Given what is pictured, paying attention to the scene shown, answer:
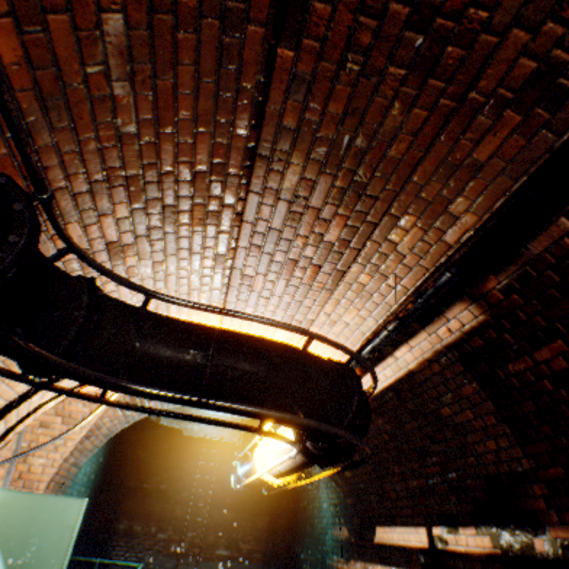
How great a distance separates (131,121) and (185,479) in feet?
36.6

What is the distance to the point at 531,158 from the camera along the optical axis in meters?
2.16

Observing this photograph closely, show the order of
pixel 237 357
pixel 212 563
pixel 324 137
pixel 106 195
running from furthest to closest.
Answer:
pixel 212 563
pixel 106 195
pixel 237 357
pixel 324 137

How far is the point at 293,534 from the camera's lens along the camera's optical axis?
1091 cm

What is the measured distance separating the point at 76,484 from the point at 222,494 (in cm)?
425

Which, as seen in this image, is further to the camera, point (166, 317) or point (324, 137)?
point (166, 317)

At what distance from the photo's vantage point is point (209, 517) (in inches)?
451

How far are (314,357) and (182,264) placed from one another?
146cm

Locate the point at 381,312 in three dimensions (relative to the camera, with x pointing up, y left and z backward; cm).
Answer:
(-24, -82, -383)

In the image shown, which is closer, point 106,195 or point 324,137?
point 324,137

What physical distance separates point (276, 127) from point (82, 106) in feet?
2.85

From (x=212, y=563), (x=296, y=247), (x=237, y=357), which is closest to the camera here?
(x=237, y=357)

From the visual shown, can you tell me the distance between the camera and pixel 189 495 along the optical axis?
38.0ft

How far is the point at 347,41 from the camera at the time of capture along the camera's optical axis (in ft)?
6.02

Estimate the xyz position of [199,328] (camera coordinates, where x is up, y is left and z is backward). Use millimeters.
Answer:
(-248, 463, -2618)

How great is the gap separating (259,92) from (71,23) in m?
0.81

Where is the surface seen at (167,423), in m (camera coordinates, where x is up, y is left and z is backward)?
(-7.79, 6.45, -26.44)

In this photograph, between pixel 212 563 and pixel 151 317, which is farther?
pixel 212 563

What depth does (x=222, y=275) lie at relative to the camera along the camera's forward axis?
391cm

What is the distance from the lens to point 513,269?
2.67 metres

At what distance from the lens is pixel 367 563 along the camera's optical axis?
6.26 m

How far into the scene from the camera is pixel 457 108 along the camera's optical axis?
83.8 inches

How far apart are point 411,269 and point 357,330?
3.86ft
